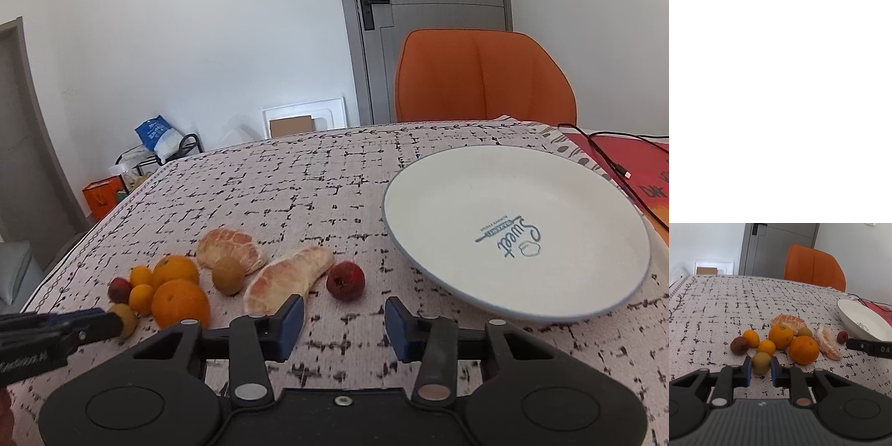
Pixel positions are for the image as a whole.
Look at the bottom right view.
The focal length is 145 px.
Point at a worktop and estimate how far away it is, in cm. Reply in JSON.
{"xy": [685, 332], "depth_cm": 20.0}
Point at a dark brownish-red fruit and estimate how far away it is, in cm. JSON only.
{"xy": [739, 346], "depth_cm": 18.2}
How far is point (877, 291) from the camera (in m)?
0.777
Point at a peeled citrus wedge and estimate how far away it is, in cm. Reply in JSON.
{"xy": [827, 346], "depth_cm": 21.1}
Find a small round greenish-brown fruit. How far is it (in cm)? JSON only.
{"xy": [761, 362], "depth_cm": 13.8}
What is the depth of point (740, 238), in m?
1.360
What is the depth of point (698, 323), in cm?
22.3
